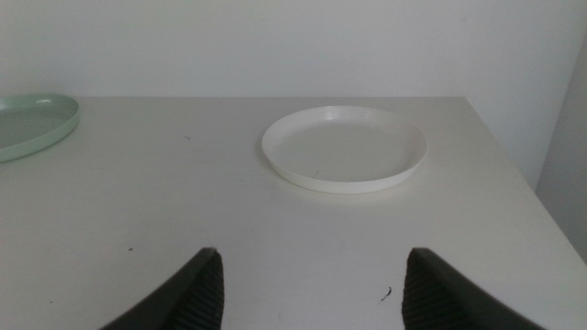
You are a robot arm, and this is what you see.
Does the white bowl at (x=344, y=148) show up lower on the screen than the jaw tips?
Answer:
No.
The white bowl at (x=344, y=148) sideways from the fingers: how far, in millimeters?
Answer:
Close to 51 mm right.
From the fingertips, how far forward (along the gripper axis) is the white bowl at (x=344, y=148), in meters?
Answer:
Roughly 0.364 m ahead of the tips.
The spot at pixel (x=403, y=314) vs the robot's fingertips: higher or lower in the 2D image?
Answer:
The spot at pixel (x=403, y=314) is lower in the 2D image.
